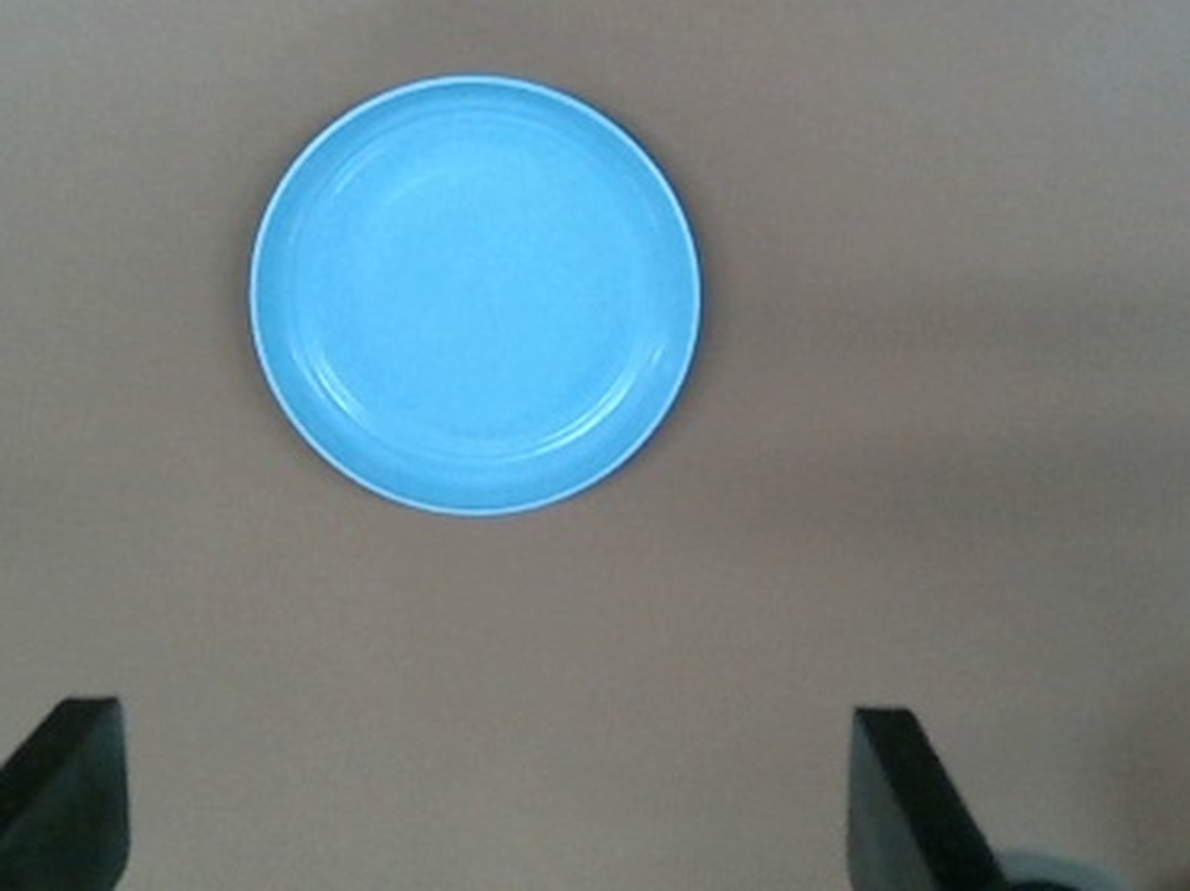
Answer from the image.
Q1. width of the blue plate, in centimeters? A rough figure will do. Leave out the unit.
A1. 20

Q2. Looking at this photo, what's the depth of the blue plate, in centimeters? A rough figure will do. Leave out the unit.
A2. 56

